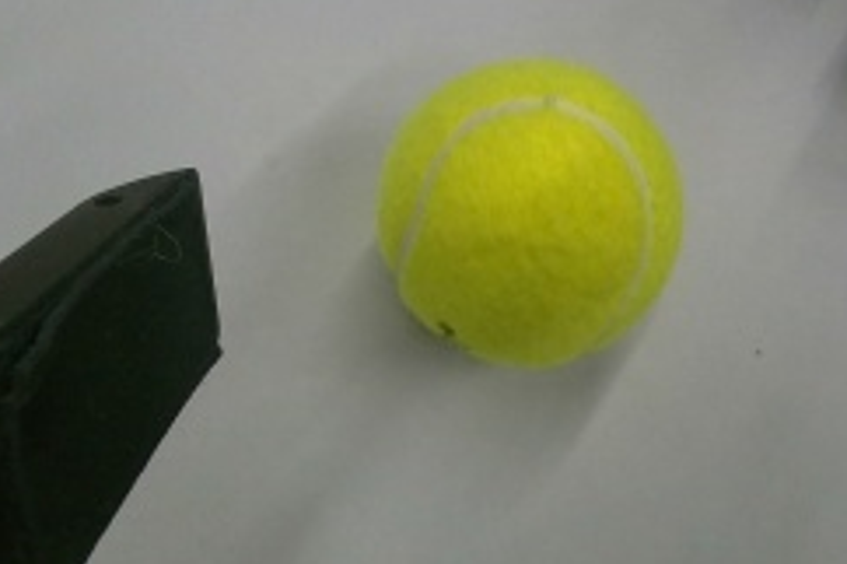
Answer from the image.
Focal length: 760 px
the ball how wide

I'd say 6.2 cm.

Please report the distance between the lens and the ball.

13.5 cm from the camera.

